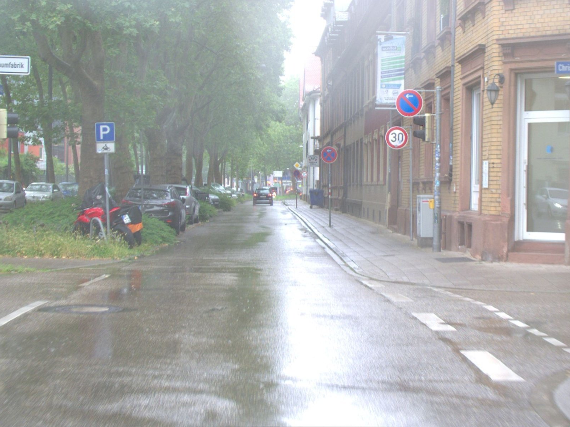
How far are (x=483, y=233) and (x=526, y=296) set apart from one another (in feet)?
20.3

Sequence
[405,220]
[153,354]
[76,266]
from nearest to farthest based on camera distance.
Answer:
1. [153,354]
2. [76,266]
3. [405,220]

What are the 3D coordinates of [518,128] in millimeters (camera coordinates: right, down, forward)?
(4184, -1518, 21829)

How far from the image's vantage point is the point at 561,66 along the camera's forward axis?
69.7 ft

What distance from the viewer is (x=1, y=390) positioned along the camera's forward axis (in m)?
24.1

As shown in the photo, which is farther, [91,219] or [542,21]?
[91,219]

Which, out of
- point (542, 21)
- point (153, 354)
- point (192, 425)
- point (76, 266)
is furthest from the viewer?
point (76, 266)

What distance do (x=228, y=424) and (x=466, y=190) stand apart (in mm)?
18895

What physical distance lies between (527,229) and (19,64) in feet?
33.6

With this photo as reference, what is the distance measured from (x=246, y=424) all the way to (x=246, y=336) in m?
3.97

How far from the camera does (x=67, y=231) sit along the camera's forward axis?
95.7 ft

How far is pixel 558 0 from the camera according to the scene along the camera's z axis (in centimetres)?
2132

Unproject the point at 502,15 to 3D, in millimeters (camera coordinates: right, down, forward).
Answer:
(3976, -3607, 22305)

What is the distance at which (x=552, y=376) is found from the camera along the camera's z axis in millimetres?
9701

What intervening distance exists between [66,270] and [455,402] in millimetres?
14838

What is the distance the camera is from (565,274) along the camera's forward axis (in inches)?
799

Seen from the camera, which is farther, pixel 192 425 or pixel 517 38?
pixel 517 38

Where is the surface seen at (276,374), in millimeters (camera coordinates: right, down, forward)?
(-65, 1229, 9374)

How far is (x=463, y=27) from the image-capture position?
89.1 feet

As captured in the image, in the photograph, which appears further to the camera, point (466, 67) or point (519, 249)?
point (466, 67)

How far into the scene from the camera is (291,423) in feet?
24.9

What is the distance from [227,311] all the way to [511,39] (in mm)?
10259

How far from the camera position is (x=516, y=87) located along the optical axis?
71.6 feet
